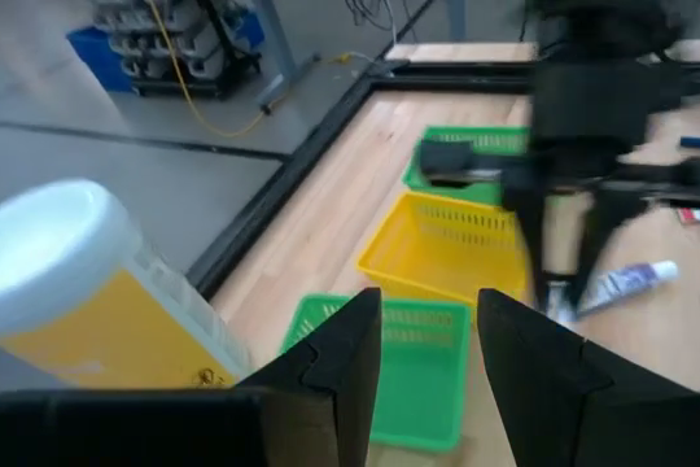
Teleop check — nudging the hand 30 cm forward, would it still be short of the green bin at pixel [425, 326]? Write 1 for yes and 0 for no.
0
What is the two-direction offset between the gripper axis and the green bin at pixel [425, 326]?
Right by 17 mm; down by 142 mm.
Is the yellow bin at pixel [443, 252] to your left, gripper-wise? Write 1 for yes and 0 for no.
0
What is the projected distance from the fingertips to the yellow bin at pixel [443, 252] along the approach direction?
328 mm.
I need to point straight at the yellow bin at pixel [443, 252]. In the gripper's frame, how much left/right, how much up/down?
Right by 43 mm; down by 116 mm.
